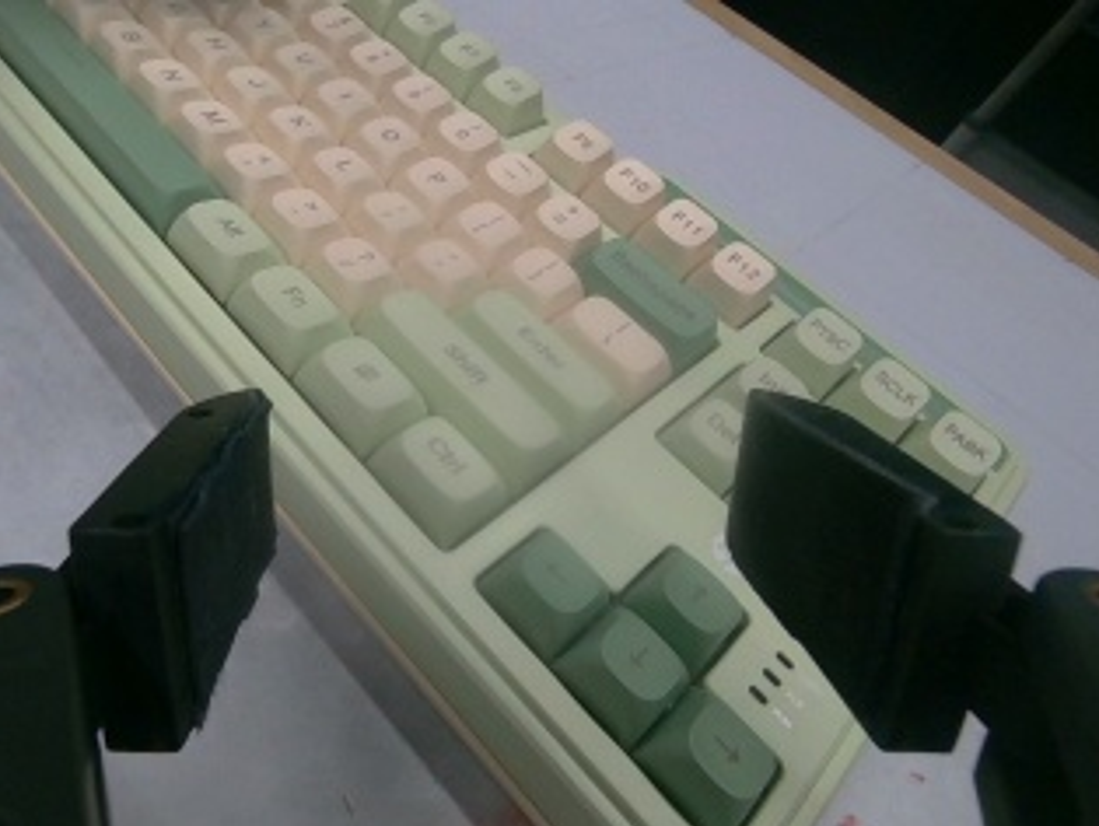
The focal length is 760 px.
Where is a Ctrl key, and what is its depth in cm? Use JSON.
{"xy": [435, 474], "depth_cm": 13.9}
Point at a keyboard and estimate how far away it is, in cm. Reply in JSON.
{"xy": [376, 239], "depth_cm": 17.8}
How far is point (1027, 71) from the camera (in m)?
1.289
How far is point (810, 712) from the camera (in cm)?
13.6
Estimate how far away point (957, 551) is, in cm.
6.8
